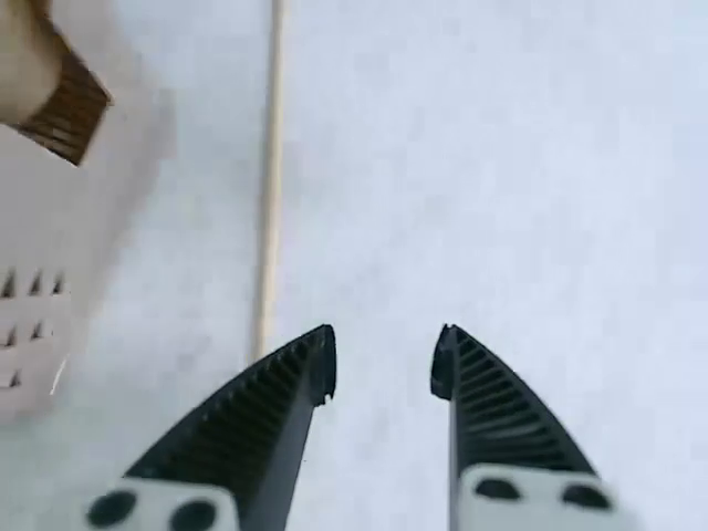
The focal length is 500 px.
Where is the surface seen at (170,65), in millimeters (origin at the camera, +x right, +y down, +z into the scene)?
(-72, -78, 205)

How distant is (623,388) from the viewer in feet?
0.779

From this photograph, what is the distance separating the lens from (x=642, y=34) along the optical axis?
242mm

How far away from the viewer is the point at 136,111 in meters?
0.198

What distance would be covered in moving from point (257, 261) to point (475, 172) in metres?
0.104

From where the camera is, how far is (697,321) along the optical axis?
24.5 cm

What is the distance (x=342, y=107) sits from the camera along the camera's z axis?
215 millimetres

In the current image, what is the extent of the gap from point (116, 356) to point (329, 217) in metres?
0.102

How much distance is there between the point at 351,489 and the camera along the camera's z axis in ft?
0.704

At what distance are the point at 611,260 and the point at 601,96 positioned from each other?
0.077m

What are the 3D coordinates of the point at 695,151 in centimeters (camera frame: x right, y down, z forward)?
(17.0, -5.2, 24.6)

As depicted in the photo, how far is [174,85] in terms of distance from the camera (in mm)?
204

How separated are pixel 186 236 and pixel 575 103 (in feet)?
0.608

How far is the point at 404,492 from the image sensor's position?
0.218m

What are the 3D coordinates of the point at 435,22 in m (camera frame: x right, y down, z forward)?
(0.039, -0.105, 0.225)

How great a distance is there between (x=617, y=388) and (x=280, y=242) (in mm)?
171

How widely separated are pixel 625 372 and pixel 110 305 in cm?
23.1

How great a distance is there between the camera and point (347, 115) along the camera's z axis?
21.5cm
